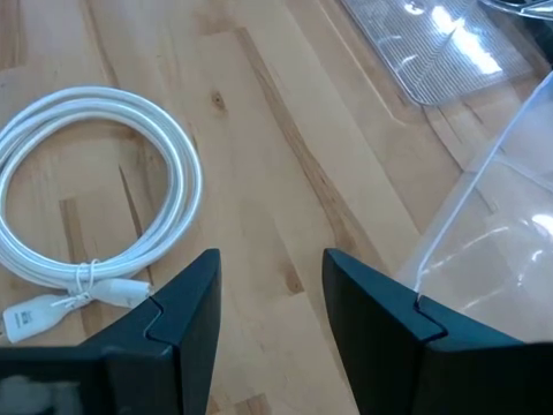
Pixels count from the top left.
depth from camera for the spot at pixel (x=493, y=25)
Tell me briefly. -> About 345 millimetres.
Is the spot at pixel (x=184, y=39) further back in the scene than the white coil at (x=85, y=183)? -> yes
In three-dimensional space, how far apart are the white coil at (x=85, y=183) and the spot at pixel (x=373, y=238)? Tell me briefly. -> Estimated: 197 millimetres.
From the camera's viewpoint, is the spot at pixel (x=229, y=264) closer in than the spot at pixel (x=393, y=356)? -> no
